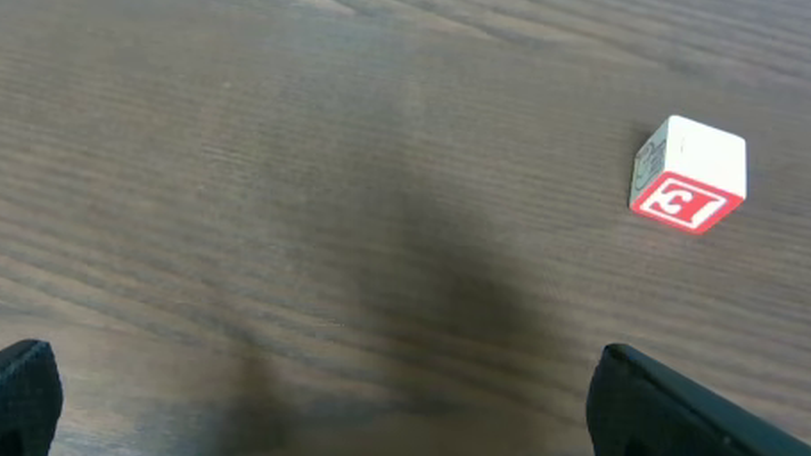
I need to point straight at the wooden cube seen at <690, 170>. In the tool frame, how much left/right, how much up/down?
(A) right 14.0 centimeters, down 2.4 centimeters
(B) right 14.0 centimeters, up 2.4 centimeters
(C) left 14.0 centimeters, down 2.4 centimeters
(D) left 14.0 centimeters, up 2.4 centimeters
A
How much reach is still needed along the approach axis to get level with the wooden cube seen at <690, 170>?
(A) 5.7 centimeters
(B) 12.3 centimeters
B
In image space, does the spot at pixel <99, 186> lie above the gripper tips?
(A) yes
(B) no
A
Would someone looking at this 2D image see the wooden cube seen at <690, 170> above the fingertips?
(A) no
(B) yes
B
